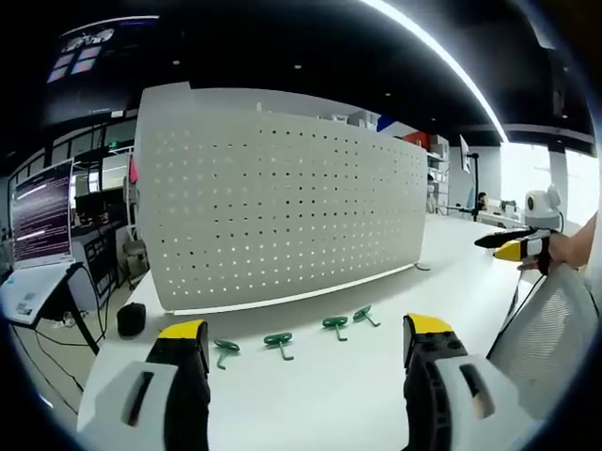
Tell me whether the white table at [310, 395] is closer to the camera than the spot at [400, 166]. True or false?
true
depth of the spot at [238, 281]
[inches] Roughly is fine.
approximately 14 in
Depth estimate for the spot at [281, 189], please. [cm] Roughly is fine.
approximately 35 cm
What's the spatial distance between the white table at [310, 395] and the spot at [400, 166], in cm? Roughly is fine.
approximately 52 cm
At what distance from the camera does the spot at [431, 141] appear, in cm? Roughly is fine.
approximately 402 cm
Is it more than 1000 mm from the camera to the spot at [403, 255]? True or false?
false
